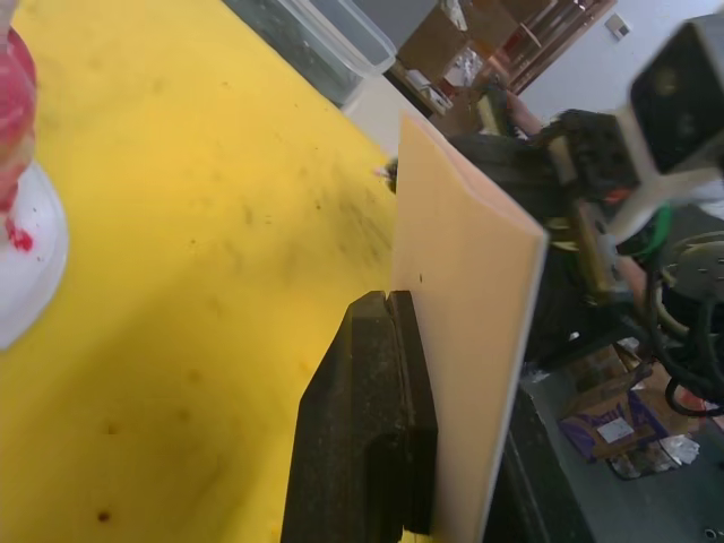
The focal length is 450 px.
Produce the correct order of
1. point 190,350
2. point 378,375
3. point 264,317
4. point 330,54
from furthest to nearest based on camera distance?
point 330,54 → point 264,317 → point 190,350 → point 378,375

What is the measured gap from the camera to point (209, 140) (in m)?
0.246

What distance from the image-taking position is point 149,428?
0.465 ft

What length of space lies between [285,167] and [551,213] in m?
0.163

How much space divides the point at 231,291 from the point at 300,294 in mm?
38

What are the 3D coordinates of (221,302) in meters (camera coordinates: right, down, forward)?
(-0.058, 0.013, 0.189)

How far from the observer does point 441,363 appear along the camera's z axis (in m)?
0.061

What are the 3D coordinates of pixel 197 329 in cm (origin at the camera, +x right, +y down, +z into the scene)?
(-6.3, 2.3, 17.3)

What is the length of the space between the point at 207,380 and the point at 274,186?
13.2cm

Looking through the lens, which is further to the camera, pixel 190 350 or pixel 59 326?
pixel 190 350

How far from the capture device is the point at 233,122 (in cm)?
27.2

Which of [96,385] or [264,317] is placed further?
[264,317]

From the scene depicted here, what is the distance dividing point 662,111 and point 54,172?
23.1cm

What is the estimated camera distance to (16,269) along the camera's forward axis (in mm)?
133

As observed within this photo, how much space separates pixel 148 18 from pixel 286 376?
0.246 meters

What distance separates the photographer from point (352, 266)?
263 mm

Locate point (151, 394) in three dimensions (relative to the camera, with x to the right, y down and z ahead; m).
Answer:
(-0.069, 0.041, 0.148)

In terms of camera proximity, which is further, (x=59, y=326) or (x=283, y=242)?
(x=283, y=242)

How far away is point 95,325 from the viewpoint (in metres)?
0.150

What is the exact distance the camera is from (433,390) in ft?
0.207

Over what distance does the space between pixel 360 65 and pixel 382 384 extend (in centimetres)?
37.7

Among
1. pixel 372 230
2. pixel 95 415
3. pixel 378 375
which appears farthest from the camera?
pixel 372 230

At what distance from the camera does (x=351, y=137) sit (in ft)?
1.219
